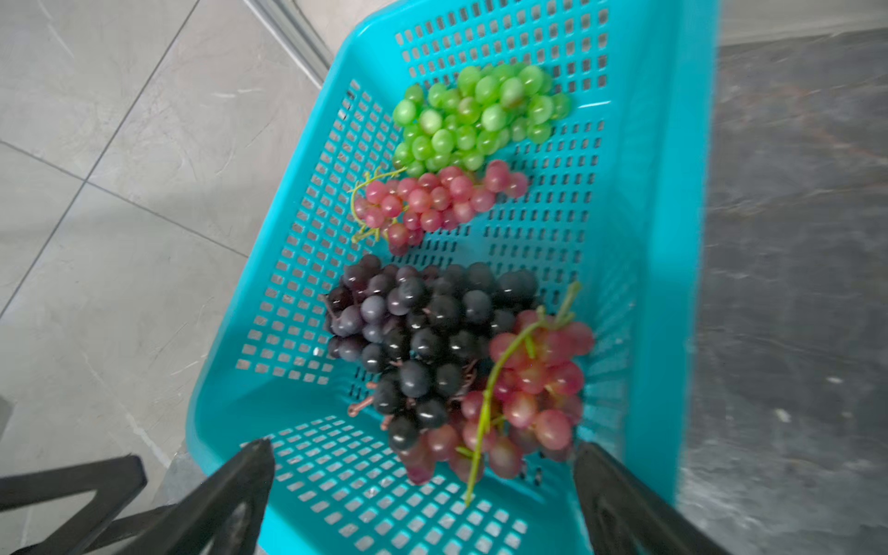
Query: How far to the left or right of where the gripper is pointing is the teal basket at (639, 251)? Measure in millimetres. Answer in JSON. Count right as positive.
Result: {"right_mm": 77}
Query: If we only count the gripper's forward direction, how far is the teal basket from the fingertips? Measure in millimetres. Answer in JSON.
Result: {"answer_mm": 45}
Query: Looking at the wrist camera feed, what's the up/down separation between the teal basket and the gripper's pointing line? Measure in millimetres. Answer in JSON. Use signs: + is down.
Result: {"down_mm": -45}
